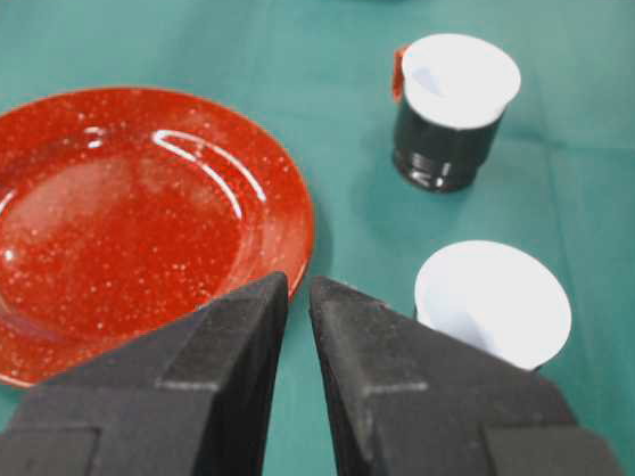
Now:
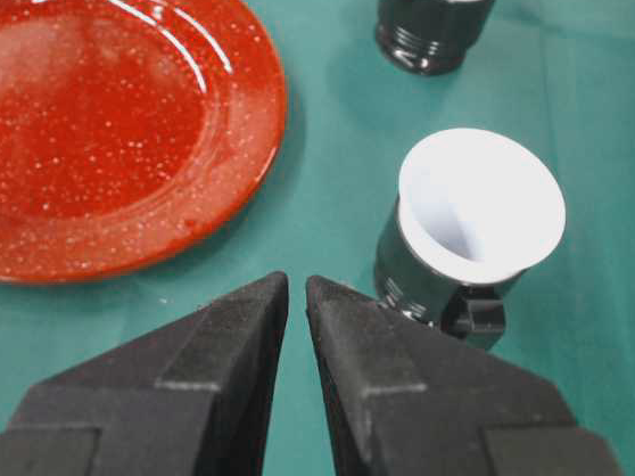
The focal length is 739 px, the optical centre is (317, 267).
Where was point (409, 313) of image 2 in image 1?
hidden
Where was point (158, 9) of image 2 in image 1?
[198, 147]
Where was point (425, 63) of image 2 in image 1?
[440, 182]
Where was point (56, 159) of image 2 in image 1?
[109, 283]
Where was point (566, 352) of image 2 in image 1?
hidden
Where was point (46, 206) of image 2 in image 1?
[100, 325]
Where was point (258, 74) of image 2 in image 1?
[288, 200]
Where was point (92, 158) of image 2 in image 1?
[141, 281]
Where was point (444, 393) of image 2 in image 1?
on the gripper
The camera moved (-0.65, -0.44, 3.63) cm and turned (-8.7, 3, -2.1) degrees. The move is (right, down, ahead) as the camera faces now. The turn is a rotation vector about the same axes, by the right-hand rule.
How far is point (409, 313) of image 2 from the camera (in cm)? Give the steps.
In image 1: hidden, so can't triangulate
Depth ~ 38.8 cm
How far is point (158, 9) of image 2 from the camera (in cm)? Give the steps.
In image 1: (198, 147)
Lens distortion: small
With the camera's turn undone = (198, 147) rotated by (8.7, -3, 2.1) degrees = (159, 21)
Parallax in y = 21 - 9 = 12 px
Pixels from centre = 21 - 267 = -246 px
Depth = (focal length * move down - pixels from centre * move ahead) / parallax = (739 * (-0.44) - (-246) * 3.63) / 12 = (-325.16 - (-892.98)) / 12 = 567.82 / 12 = 47.3 cm
